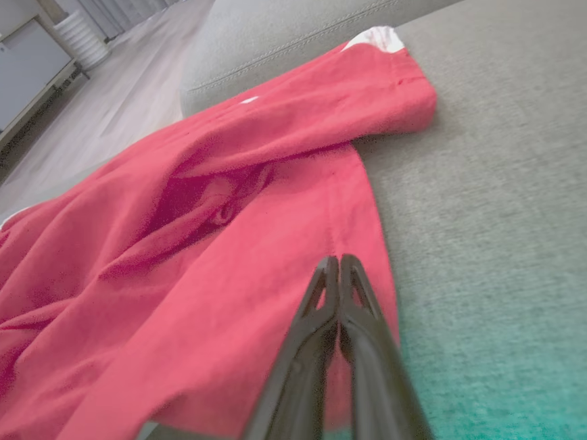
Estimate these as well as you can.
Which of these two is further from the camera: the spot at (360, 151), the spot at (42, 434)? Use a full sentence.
Of the spot at (360, 151) and the spot at (42, 434), the more remote from the camera is the spot at (360, 151).
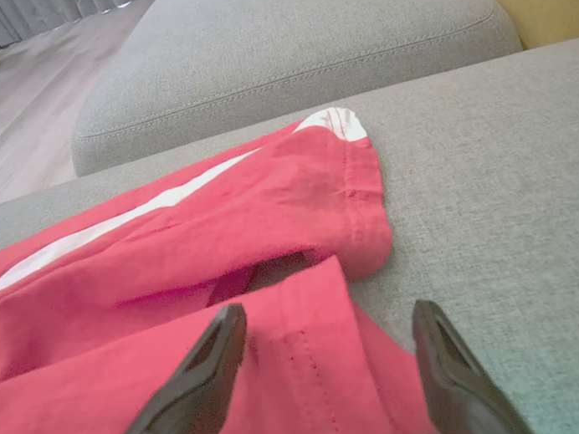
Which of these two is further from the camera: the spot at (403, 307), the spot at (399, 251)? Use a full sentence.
Of the spot at (403, 307) and the spot at (399, 251), the more remote from the camera is the spot at (399, 251).
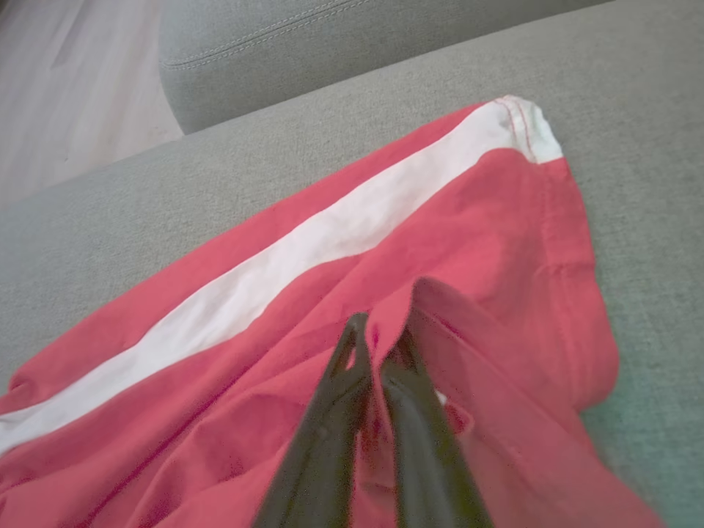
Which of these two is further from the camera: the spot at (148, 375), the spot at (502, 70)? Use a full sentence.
Of the spot at (148, 375) and the spot at (502, 70), the more remote from the camera is the spot at (502, 70).
